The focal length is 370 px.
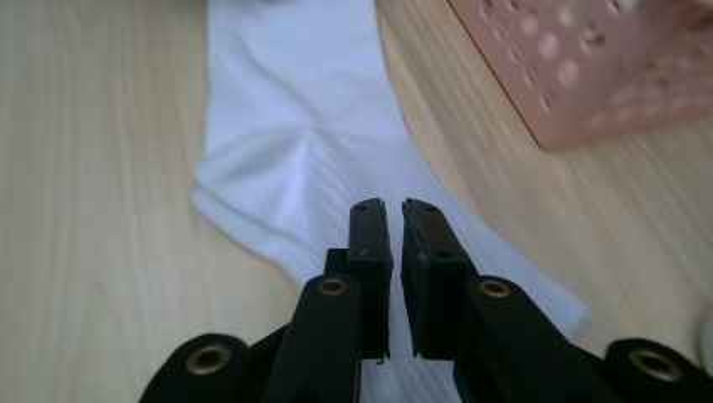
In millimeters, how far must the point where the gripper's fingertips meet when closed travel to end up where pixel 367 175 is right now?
51

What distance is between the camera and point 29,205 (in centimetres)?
14.5

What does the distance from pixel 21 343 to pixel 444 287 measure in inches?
5.63

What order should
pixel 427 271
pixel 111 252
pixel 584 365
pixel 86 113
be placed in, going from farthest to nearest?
pixel 86 113, pixel 111 252, pixel 427 271, pixel 584 365

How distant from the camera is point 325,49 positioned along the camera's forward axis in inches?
7.59

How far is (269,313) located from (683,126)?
0.215 m

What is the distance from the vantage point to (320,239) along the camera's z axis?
145mm

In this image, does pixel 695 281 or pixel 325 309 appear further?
pixel 695 281

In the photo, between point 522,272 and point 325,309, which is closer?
point 325,309

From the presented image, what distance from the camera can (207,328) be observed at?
0.128 metres

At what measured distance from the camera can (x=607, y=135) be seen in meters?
0.170

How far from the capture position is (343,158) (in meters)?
0.163

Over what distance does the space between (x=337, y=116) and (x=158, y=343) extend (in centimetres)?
11.7

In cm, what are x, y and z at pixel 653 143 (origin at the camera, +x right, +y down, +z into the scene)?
(14.4, -2.8, 17.6)

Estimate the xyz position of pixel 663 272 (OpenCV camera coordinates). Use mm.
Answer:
(124, 29, 147)

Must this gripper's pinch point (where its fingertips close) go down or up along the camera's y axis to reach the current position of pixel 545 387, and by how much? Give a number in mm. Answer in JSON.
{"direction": "down", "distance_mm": 18}

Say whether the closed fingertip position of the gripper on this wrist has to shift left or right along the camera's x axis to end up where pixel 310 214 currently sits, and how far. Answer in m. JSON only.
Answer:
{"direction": "left", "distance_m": 0.028}

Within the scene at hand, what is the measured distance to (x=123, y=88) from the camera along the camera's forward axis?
6.84 inches

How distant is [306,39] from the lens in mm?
196

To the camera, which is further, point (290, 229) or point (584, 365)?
point (290, 229)

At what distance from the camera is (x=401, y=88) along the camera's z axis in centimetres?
18.3

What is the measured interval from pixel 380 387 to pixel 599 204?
0.415ft

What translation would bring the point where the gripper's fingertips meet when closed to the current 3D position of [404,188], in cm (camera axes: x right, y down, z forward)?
(1.2, -1.2, 4.5)

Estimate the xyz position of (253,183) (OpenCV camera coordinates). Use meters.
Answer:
(-0.044, -0.007, 0.155)

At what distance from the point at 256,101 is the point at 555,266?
15.0cm

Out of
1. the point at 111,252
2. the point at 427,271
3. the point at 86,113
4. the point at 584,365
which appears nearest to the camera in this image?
the point at 584,365

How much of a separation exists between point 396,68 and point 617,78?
0.323ft
